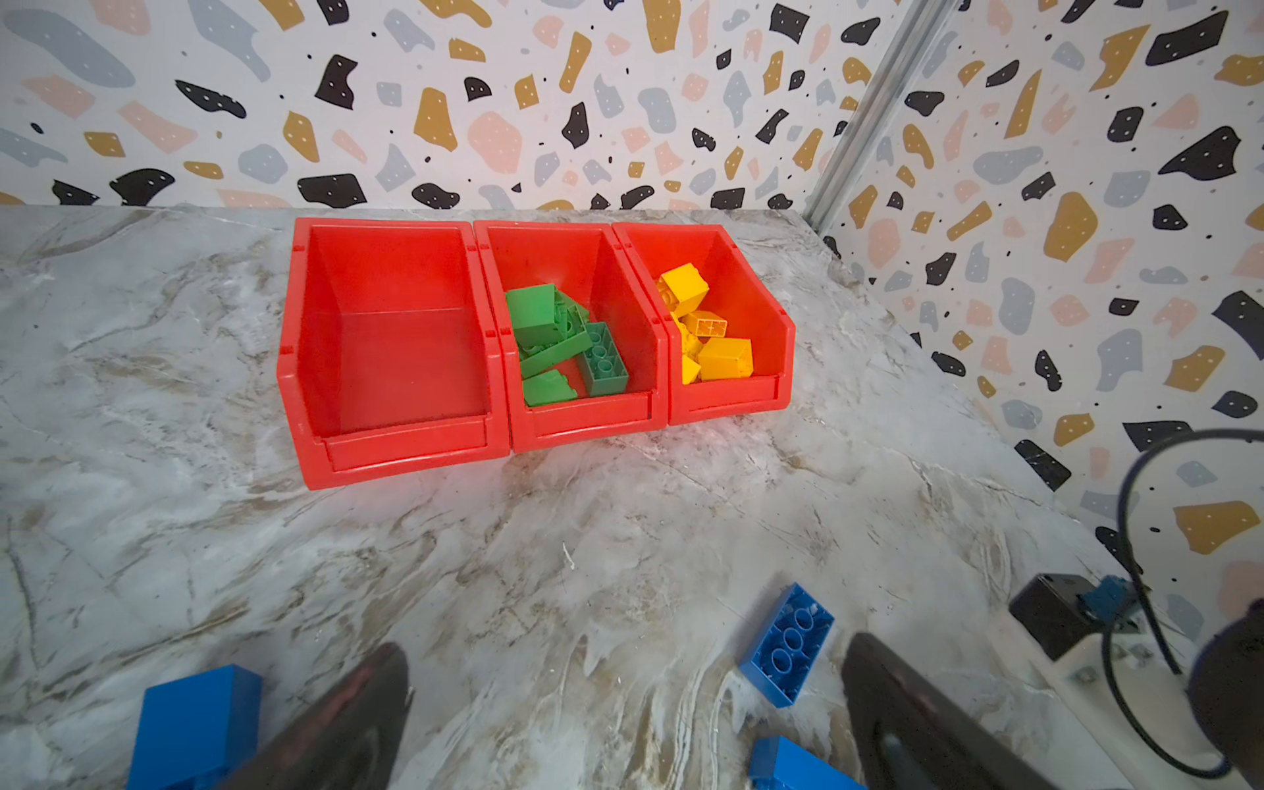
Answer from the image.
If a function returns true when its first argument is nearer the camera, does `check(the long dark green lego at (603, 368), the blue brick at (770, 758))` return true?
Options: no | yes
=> no
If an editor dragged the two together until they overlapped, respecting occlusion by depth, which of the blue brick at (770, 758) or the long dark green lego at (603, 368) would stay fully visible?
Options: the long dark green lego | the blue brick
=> the blue brick
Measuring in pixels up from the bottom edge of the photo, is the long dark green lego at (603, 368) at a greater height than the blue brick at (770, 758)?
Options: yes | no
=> yes
